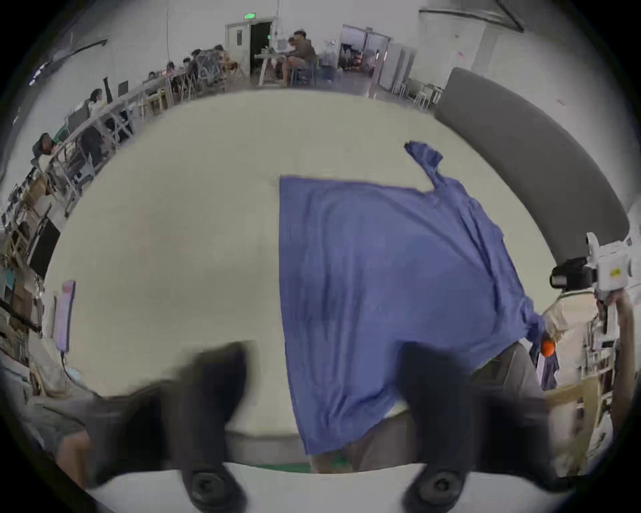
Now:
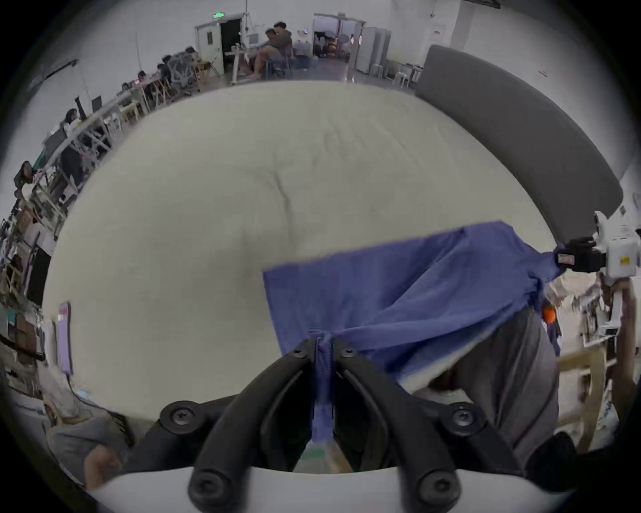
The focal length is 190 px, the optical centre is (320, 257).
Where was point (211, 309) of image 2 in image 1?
[221, 310]
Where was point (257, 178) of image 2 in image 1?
[277, 186]
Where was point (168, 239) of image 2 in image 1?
[183, 236]
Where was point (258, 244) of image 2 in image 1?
[273, 252]
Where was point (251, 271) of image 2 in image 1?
[264, 277]
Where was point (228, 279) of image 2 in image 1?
[241, 283]
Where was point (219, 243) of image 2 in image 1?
[235, 247]
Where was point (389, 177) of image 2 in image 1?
[405, 198]
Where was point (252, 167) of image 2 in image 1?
[272, 175]
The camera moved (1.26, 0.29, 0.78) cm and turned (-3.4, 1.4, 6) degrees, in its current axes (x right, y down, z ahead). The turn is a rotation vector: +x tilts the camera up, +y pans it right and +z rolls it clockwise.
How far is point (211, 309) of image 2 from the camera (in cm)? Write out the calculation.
Match in image 1: (221, 310)
Lens distortion: too large to triangulate
Estimated depth ~ 21.2 cm
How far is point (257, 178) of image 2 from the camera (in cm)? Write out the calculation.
Match in image 1: (277, 186)
Lens distortion: too large to triangulate
Estimated depth ~ 32.7 cm
